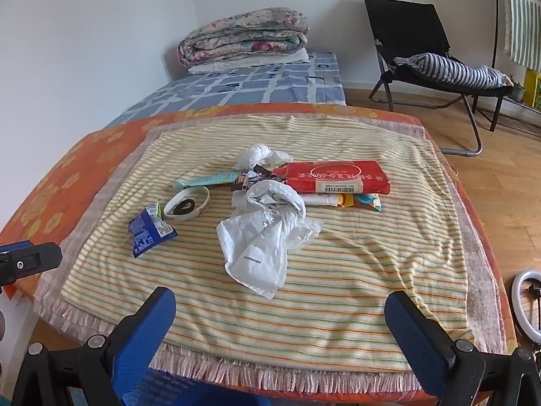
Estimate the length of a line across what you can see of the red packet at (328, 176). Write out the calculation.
Actual size ≈ 14.6 cm
Edges: (278, 176), (387, 177)
Size in pixels = sqrt((387 - 278)^2 + (177 - 176)^2) = 109 px
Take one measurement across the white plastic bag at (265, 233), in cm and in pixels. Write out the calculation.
Actual size ≈ 10.9 cm
Edges: (233, 278), (296, 192)
Size in pixels = sqrt((296 - 233)^2 + (278 - 192)^2) = 107 px
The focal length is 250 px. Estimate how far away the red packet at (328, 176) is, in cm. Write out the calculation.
Depth = focal length * actual size / size in pixels = 250 * 14.6 / 109 = 33.5 cm
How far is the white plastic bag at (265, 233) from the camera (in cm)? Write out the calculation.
Depth = focal length * actual size / size in pixels = 250 * 10.9 / 107 = 25.5 cm
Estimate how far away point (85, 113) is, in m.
0.772
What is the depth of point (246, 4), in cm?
135.3
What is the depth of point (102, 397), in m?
0.040
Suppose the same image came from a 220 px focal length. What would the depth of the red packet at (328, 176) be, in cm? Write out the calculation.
Depth = focal length * actual size / size in pixels = 220 * 14.6 / 109 = 29.5 cm
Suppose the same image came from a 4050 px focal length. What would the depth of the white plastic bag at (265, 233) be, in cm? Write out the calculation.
Depth = focal length * actual size / size in pixels = 4050 * 10.9 / 107 = 412.6 cm
